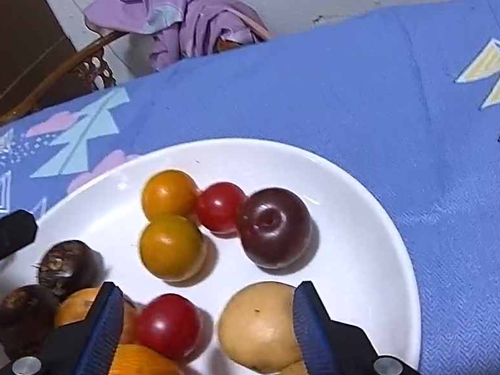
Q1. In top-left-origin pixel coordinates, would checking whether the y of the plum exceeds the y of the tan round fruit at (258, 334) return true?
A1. no

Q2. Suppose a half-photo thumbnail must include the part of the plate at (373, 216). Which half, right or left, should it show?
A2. right

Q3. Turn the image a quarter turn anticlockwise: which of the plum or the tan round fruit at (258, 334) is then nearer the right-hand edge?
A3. the tan round fruit

